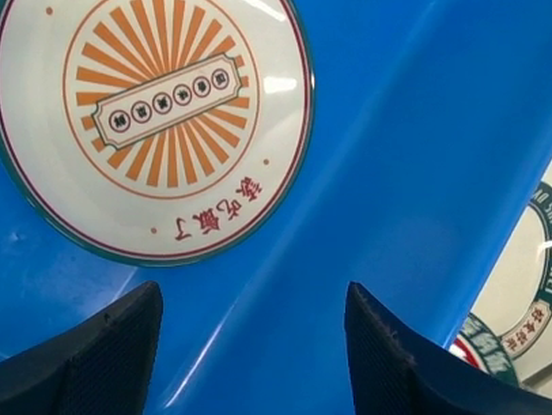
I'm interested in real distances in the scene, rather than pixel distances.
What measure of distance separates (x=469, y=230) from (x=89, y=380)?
25.9cm

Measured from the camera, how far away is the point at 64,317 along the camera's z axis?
30.6 centimetres

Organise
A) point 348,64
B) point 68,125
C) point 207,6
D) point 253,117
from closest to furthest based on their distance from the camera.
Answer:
point 68,125
point 207,6
point 253,117
point 348,64

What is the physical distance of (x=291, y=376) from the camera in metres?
0.323

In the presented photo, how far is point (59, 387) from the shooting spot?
8.1 cm

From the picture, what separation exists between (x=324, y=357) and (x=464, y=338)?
0.875ft

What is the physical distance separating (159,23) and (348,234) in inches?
6.91

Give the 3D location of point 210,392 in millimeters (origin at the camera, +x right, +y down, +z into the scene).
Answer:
(-44, 123, 351)

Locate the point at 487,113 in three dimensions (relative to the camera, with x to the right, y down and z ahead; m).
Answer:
(0.135, -0.060, 0.344)

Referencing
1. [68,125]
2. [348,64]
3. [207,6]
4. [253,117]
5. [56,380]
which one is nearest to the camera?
[56,380]

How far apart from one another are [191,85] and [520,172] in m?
0.200

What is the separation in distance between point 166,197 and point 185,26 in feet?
0.333

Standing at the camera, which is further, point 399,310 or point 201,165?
point 201,165

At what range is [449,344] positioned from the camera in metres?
0.292

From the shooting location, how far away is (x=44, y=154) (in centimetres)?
27.7

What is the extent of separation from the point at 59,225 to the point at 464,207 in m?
0.229

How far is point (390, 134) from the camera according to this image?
386 mm

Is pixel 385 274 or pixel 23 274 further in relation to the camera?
pixel 385 274

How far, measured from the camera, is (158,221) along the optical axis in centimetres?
32.1

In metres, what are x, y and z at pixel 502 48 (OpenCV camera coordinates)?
(0.154, -0.108, 0.368)

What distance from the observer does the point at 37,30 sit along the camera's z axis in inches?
10.54

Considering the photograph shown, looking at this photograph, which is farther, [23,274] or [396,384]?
[23,274]

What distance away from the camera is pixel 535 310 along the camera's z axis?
60.7cm
